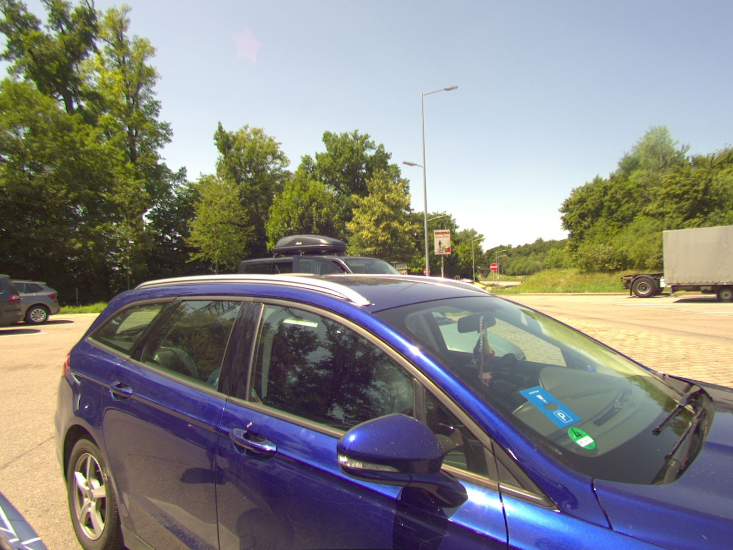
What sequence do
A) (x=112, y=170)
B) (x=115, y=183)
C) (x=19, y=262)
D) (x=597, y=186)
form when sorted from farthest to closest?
(x=597, y=186) → (x=112, y=170) → (x=115, y=183) → (x=19, y=262)

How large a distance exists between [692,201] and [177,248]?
4087cm

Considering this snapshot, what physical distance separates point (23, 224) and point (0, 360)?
20.2m

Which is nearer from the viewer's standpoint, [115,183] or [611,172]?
[115,183]

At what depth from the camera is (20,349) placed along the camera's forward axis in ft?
32.7

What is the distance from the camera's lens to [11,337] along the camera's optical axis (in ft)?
40.9

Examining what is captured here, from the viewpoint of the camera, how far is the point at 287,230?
3425 cm

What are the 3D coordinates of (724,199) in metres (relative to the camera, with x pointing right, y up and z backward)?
(27.00, 5.56, -35.12)

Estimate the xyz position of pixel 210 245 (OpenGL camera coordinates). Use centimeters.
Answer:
(-1141, 209, -3320)

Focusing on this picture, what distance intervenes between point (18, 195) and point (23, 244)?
265 cm

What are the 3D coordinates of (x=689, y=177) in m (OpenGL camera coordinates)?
(25.96, 7.62, -37.33)

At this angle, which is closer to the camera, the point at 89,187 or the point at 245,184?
the point at 89,187

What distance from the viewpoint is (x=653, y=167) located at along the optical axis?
143 ft

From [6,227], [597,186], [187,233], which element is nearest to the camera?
[6,227]

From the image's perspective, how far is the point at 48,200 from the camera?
2829 cm

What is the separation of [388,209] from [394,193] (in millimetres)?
893

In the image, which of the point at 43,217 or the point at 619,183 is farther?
the point at 619,183

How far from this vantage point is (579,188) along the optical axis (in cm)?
5037

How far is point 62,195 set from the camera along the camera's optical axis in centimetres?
2438

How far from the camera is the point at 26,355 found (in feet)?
30.1

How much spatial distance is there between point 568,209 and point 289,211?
1236 inches

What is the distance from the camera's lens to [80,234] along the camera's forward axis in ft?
81.0

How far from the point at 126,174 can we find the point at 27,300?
707 inches
